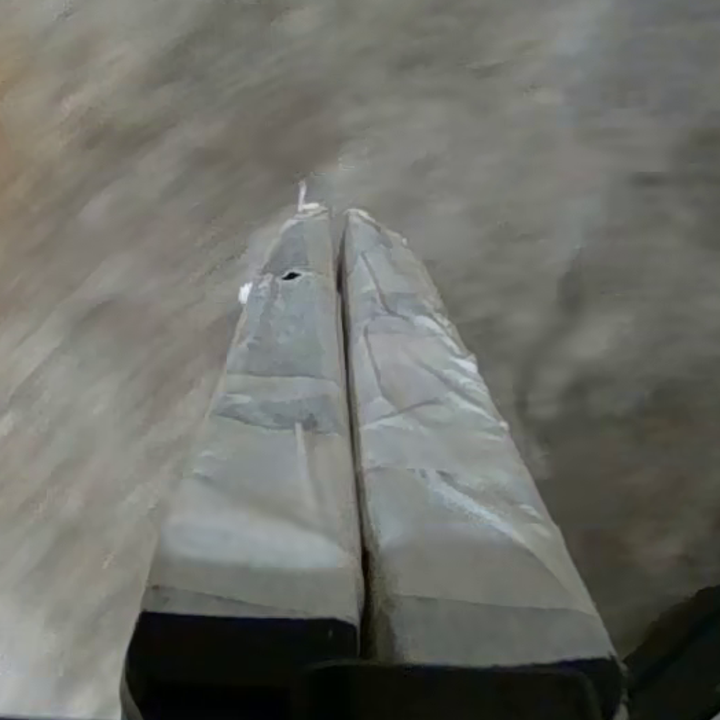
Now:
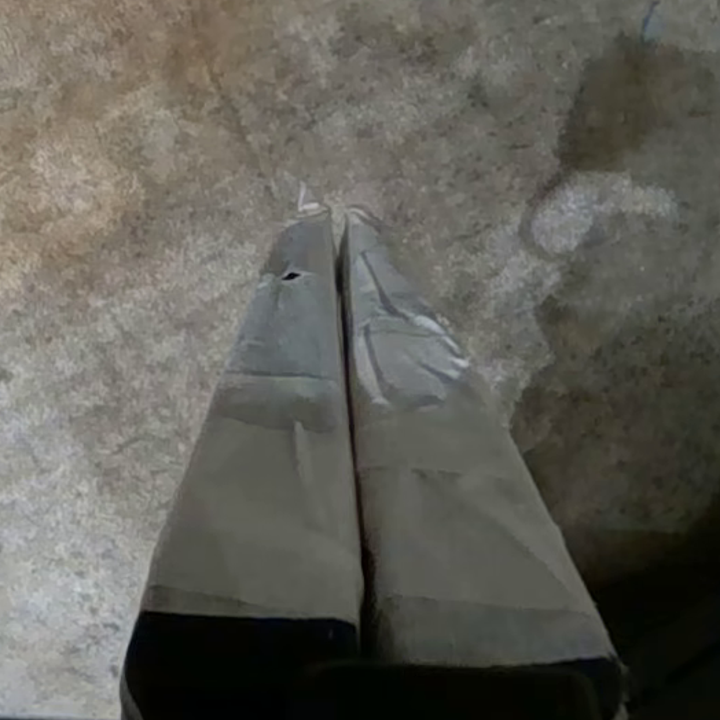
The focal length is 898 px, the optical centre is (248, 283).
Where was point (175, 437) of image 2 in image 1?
[22, 511]
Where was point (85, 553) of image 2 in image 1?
out of view
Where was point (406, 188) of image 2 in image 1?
[161, 243]
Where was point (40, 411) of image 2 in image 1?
out of view
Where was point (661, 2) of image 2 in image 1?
[310, 55]
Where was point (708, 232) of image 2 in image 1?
[411, 211]
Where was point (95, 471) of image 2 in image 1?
out of view
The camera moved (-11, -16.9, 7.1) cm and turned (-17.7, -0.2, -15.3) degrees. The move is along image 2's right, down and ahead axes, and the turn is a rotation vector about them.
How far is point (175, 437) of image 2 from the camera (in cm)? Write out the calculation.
In image 1: (22, 511)
Lens distortion: small
Without the rotation = (22, 511) rotated by (17.7, 0.2, 15.3) degrees = (15, 166)
Parallax in y = 166 - 437 = -271 px
Pixels from centre = 166 - 283 = -117 px
Depth = (focal length · move down - pixels from centre · move ahead) / parallax = (898 · (-16.9) - (-117) · 7.1) / (-271) = (-15176.2 - (-830.7)) / (-271) = -14345.5 / (-271) = 52.9 cm
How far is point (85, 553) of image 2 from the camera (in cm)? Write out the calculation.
In image 1: out of view, so can't triangulate
Depth ≈ 54.6 cm
